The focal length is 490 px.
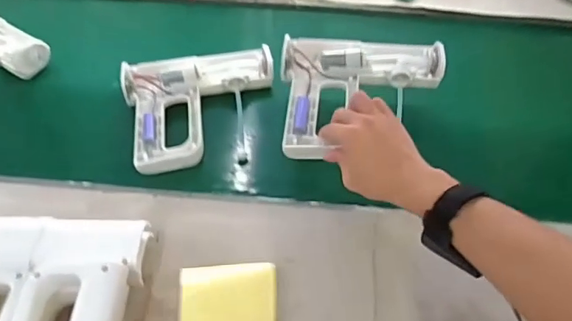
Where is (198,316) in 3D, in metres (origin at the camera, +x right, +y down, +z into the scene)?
(-0.086, 0.154, 0.483)

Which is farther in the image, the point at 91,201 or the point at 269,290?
the point at 91,201

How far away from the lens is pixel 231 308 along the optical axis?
0.49 metres

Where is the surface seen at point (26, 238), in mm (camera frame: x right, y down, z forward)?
(-267, 80, 508)

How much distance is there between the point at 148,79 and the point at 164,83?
0.087ft

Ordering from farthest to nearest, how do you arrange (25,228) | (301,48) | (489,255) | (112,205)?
(301,48), (112,205), (25,228), (489,255)

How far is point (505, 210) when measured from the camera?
427 mm

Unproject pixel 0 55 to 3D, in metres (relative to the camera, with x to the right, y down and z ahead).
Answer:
(-0.423, -0.156, 0.729)

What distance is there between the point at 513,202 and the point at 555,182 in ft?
0.42

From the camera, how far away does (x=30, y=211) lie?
1.907 feet

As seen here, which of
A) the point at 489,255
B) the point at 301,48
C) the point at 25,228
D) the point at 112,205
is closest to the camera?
the point at 489,255

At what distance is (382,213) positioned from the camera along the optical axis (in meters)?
0.58

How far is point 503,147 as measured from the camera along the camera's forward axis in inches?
51.31

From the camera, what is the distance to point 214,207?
60.3cm

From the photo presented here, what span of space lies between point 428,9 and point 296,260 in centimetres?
52.2

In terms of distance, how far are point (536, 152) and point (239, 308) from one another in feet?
3.51

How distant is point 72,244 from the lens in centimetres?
50.7

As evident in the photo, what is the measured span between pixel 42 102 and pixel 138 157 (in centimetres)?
28.5

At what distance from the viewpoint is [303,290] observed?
0.55 meters

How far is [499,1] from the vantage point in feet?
2.73

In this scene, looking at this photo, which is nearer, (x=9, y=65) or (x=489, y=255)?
(x=489, y=255)

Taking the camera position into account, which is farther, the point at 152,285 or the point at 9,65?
the point at 9,65

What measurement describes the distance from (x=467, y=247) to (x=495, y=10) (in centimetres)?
54.2
